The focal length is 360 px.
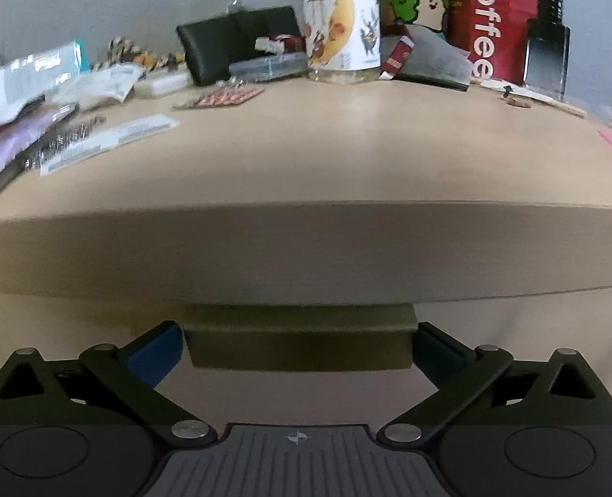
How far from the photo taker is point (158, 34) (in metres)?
0.394

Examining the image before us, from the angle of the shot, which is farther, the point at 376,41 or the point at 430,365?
the point at 376,41

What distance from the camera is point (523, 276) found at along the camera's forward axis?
12.8 centimetres

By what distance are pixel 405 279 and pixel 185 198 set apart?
85mm

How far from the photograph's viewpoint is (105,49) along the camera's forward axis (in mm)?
399

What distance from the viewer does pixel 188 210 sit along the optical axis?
4.63 inches

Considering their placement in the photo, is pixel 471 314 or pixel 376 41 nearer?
pixel 471 314

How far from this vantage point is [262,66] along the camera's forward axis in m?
0.298

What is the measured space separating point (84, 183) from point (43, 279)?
5.1 cm

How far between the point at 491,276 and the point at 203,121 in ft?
0.593

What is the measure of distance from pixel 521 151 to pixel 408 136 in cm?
6.0

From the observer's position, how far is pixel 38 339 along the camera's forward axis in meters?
0.155

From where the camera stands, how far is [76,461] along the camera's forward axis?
0.044 meters

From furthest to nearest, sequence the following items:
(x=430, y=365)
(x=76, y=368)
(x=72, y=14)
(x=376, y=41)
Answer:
(x=72, y=14), (x=376, y=41), (x=430, y=365), (x=76, y=368)

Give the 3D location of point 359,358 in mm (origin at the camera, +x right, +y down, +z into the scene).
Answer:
(19, 39, 124)

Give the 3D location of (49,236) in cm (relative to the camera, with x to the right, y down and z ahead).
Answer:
(-10.8, -0.5, 12.6)

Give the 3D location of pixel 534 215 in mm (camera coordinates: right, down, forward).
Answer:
(83, -12, 113)

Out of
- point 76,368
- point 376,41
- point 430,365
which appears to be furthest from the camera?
point 376,41

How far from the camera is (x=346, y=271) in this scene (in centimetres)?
12.8

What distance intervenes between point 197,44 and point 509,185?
0.314 meters

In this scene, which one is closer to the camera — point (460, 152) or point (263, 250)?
point (263, 250)

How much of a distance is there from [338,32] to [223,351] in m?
0.256

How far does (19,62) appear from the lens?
30.1cm
